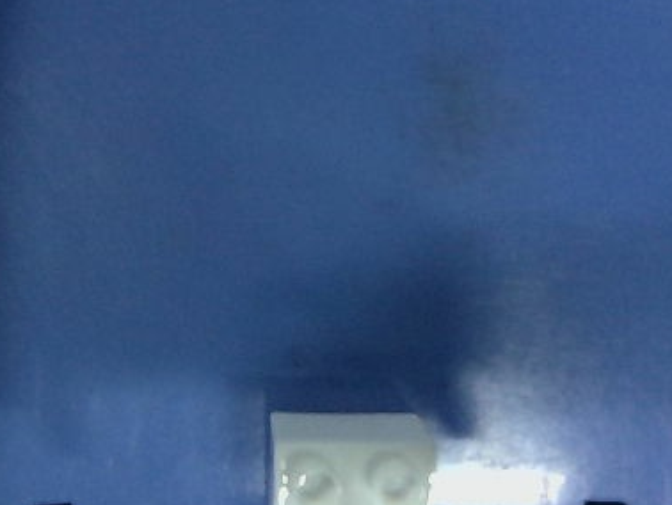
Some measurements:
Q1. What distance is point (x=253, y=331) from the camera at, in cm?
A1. 17.6

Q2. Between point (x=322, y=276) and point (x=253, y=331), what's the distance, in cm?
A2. 1.9

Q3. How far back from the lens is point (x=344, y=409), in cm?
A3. 18.1

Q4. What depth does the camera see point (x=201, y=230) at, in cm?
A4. 17.2

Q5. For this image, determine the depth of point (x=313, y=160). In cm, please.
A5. 17.4

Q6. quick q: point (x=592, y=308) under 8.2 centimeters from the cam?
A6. No

